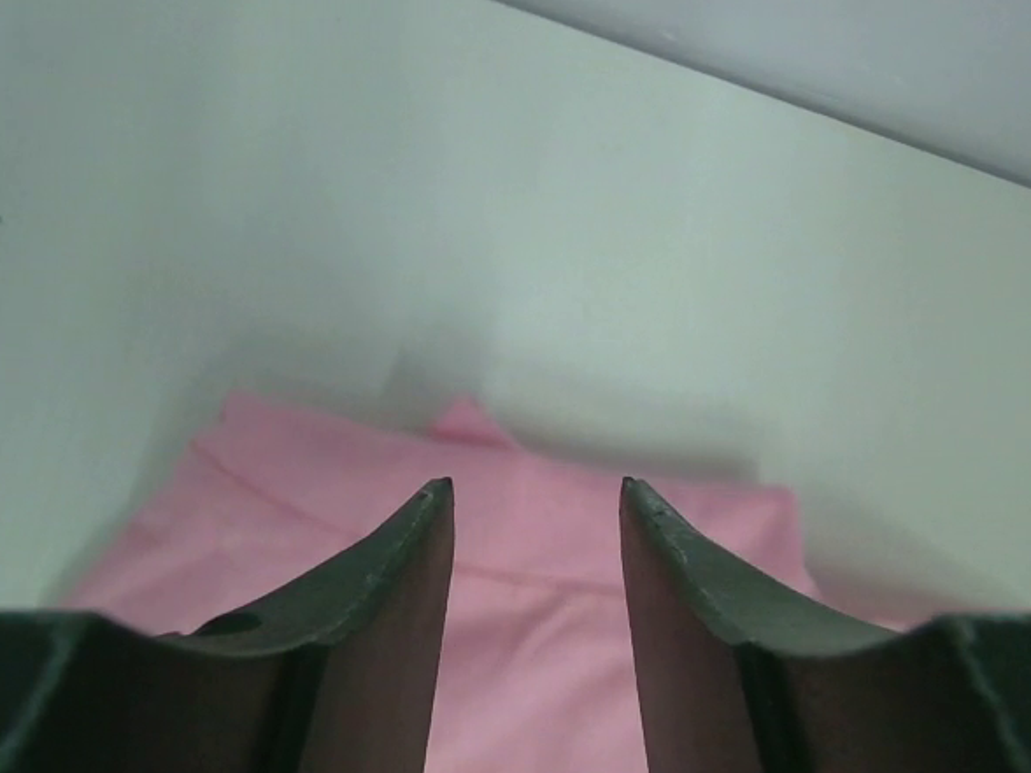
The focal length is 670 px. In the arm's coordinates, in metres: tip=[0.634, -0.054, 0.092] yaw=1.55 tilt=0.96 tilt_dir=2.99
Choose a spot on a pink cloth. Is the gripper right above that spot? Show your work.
Pink cloth: pixel (535, 742)
Where the gripper would land: (495, 478)
Error right in the picture ~ 0.013 m
Error up in the picture ~ -0.086 m
Picture right, in the arm's axes = (cos(yaw), sin(yaw)) = (cos(1.55), sin(1.55)) = (0.021, 1.000)
Picture up, in the arm's axes = (-sin(yaw), cos(yaw)) = (-1.000, 0.021)
Move = error right * picture right + error up * picture up = 0.013 * (0.021, 1.000) + (-0.086) * (-1.000, 0.021) = (0.086, 0.011) m
Goal = tip + move = (0.634, -0.054) + (0.086, 0.011) = (0.720, -0.043) m
Length of the move = sqrt(0.086**2 + 0.011**2) = 0.087 m
Lined up (within 0.02 m)? 0.087 >= 0.02, so no
